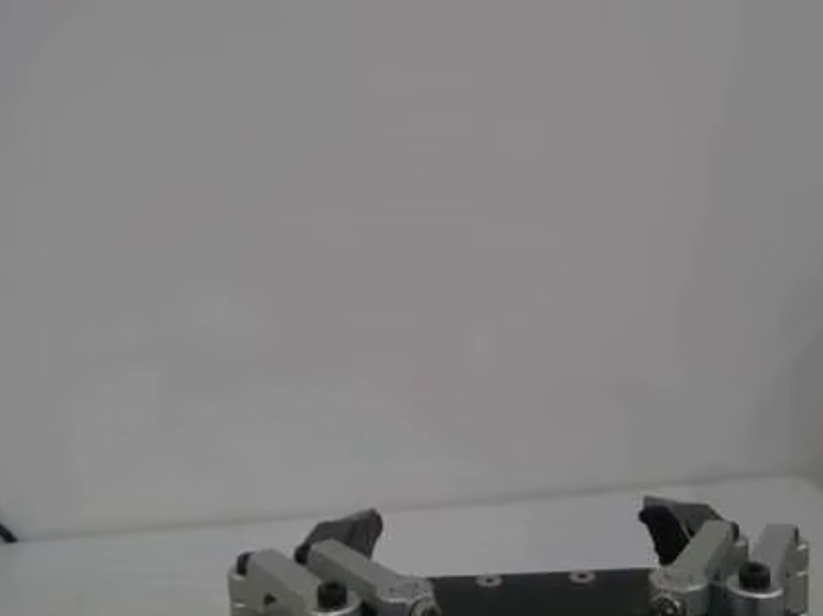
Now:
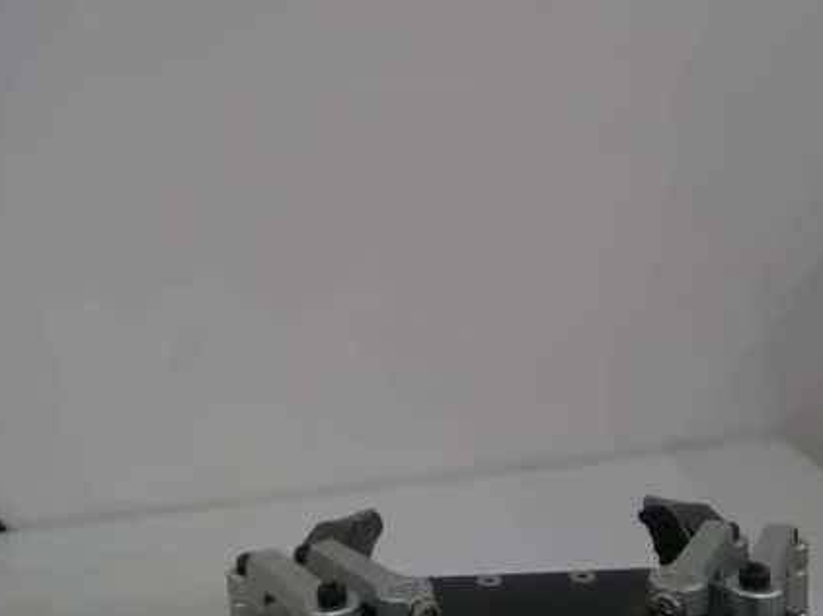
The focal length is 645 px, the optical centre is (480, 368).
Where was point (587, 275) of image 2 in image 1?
[611, 308]
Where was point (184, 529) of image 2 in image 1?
[193, 549]
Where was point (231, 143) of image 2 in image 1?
[258, 164]
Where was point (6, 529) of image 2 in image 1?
[16, 540]
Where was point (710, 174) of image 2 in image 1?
[740, 210]
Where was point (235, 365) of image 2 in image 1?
[252, 385]
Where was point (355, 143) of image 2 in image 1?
[382, 168]
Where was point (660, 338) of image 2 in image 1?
[683, 374]
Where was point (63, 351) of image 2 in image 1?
[82, 365]
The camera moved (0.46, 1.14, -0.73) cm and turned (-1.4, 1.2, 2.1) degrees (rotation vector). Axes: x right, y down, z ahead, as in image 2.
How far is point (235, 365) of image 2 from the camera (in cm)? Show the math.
Same point in image 1: (252, 385)
Lens distortion: small
Corrected for the turn = (252, 385) rotated by (1.4, -1.2, -2.1) degrees = (237, 378)
Shift in y = 378 - 365 = 13 px
Pixels from centre = 378 - 368 = 10 px
Depth = (focal length * move down - pixels from centre * move ahead) / shift = (645 * 1.14 - 10 * (-0.73)) / 13 = (735.3 - (-7.3)) / 13 = 742.6 / 13 = 57.1 cm
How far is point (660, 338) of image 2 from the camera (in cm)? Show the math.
Same point in image 1: (683, 374)
Lens distortion: small
Corrected for the turn = (683, 374) rotated by (1.4, -1.2, -2.1) degrees = (668, 351)
Shift in y = 351 - 338 = 13 px
Pixels from centre = 351 - 368 = -17 px
Depth = (focal length * move down - pixels from centre * move ahead) / shift = (645 * 1.14 - (-17) * (-0.73)) / 13 = (735.3 - 12.41) / 13 = 722.89 / 13 = 55.6 cm
